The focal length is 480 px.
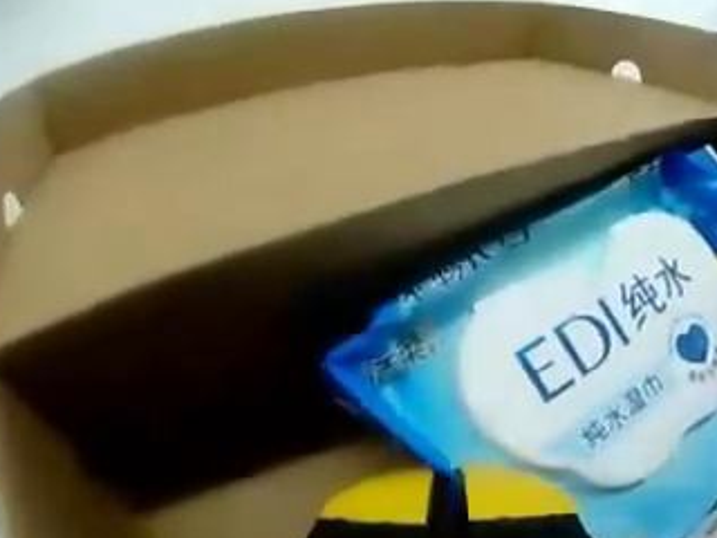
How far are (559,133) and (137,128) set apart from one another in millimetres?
183

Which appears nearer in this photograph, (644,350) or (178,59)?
(644,350)

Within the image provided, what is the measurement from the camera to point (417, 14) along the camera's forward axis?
23.6cm

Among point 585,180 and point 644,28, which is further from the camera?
point 644,28

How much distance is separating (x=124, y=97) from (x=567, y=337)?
8.36 inches

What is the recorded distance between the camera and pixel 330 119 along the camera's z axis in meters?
0.17

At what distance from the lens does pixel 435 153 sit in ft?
0.43

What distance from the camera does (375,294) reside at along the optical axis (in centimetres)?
13.4

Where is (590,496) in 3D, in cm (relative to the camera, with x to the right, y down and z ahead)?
(6.1, 6.4, 10.8)

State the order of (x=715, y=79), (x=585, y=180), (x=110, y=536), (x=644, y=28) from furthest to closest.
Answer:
1. (x=644, y=28)
2. (x=715, y=79)
3. (x=585, y=180)
4. (x=110, y=536)

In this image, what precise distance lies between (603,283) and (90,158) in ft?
0.66

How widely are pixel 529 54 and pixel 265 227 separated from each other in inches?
9.90

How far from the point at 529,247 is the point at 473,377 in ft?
0.14

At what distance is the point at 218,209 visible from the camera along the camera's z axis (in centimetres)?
11.5

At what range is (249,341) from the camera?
0.12 meters

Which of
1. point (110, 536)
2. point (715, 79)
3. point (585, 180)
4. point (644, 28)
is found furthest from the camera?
point (644, 28)

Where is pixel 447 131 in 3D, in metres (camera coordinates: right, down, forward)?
(0.028, -0.045, 0.148)

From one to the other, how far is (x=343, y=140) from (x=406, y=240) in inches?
1.92

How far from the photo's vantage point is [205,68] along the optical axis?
0.21 meters

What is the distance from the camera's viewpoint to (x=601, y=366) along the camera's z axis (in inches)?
4.66

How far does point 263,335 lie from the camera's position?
0.12 m

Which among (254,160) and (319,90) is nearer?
(254,160)

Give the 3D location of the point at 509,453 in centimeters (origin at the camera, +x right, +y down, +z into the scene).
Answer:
(3.8, 4.8, 11.2)
